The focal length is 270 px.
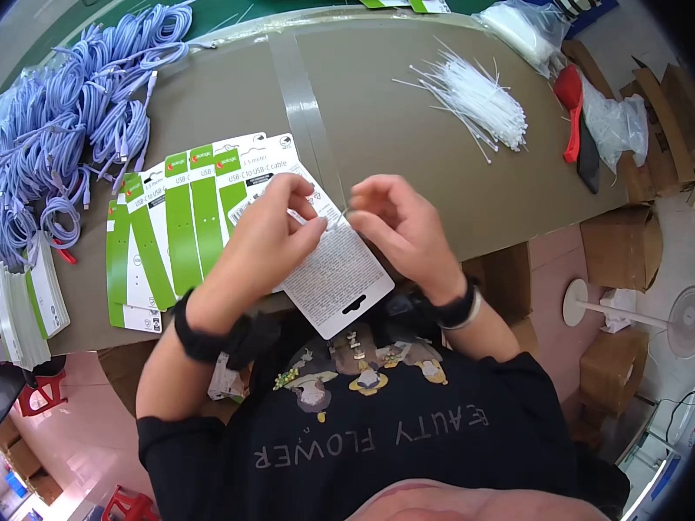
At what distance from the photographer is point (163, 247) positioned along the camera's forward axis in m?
0.269

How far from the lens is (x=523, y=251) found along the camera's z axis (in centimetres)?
81.1

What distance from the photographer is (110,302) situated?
0.849 ft

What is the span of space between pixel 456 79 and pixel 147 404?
0.559 meters

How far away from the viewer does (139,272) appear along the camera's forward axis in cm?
26.5

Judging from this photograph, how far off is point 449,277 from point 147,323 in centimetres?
36.6

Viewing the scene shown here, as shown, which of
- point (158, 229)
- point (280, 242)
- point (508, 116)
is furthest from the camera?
point (508, 116)

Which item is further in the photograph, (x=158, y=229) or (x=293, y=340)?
(x=293, y=340)

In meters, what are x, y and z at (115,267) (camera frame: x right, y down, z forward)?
(-0.311, 0.008, 0.258)

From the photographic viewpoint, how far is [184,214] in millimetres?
272

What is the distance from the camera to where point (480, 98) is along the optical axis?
0.306 metres

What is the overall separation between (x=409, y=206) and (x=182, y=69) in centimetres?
38.1

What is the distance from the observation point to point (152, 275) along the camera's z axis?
0.874ft

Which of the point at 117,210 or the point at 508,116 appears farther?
the point at 508,116

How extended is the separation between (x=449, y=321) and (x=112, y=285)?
0.439 metres

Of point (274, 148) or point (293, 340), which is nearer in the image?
point (274, 148)

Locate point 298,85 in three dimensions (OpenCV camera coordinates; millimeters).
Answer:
(-59, -230, 289)

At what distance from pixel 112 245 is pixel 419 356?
41.4cm

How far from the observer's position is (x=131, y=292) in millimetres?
264

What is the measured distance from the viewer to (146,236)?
265 millimetres

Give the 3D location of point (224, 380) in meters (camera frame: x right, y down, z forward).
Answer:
(-0.385, 0.383, 0.721)

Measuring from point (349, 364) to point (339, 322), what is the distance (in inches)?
1.91

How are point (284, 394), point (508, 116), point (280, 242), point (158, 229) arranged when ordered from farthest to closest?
point (508, 116), point (158, 229), point (284, 394), point (280, 242)
